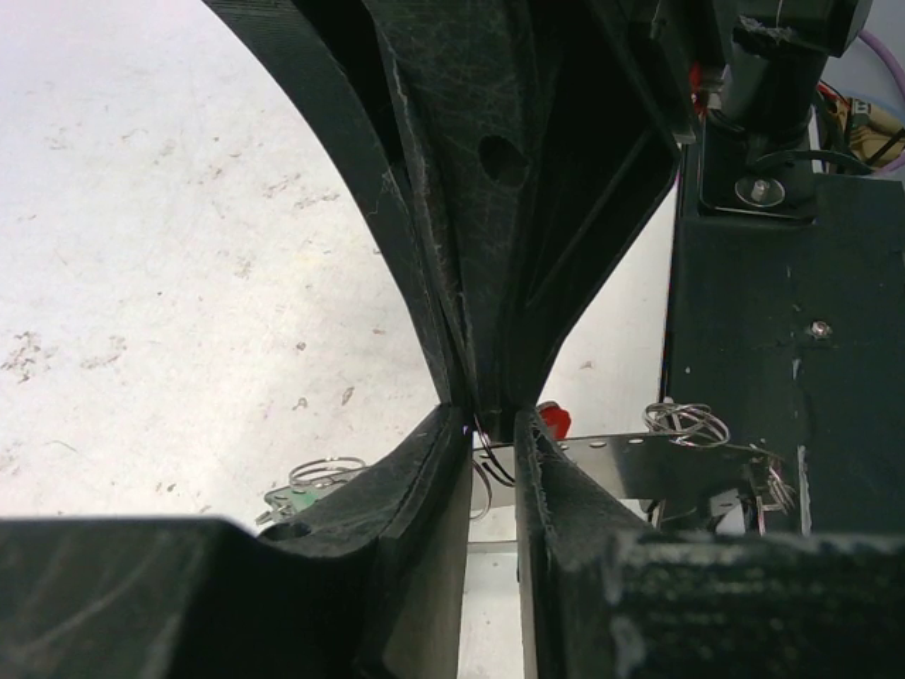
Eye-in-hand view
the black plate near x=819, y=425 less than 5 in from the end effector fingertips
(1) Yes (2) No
2
